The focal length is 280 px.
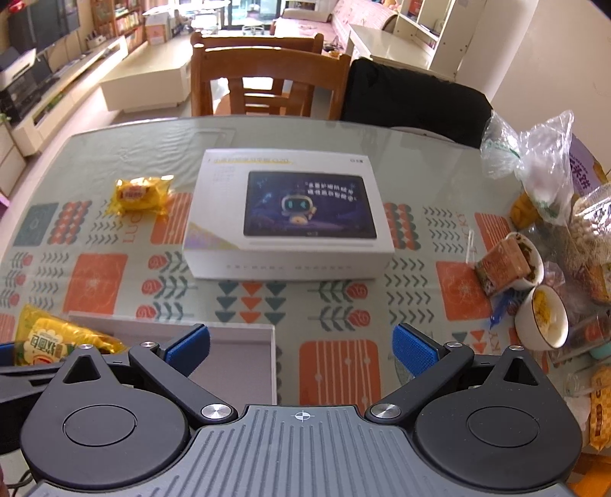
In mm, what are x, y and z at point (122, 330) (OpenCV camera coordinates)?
(-220, 84, 294)

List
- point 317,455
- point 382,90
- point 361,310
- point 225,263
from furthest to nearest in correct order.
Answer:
point 382,90, point 361,310, point 225,263, point 317,455

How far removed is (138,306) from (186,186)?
0.219 meters

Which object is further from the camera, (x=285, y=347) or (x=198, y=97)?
(x=198, y=97)

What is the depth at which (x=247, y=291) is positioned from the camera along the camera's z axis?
37.1 centimetres

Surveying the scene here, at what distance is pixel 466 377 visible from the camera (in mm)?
80

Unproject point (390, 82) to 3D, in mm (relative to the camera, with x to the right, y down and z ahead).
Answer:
(223, -451, 591)

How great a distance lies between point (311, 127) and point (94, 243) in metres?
0.479

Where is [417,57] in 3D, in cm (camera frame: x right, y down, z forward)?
(60.0, -105.5, 111.4)

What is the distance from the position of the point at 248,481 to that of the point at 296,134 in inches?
23.27

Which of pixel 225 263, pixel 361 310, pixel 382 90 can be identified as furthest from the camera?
pixel 382 90

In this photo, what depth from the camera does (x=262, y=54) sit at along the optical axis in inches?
22.69

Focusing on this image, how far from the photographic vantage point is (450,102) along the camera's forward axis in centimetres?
61.4

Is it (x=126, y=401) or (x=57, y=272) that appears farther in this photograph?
(x=57, y=272)

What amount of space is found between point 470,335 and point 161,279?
0.456 meters

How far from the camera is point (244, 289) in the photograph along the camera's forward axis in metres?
0.371

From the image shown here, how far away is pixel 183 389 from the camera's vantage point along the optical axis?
64 mm

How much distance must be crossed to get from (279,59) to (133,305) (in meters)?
0.643

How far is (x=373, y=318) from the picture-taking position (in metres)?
0.371

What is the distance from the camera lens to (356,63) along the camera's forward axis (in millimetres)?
571

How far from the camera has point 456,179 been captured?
545 mm

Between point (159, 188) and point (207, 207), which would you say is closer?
point (207, 207)

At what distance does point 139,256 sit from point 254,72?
0.548 meters
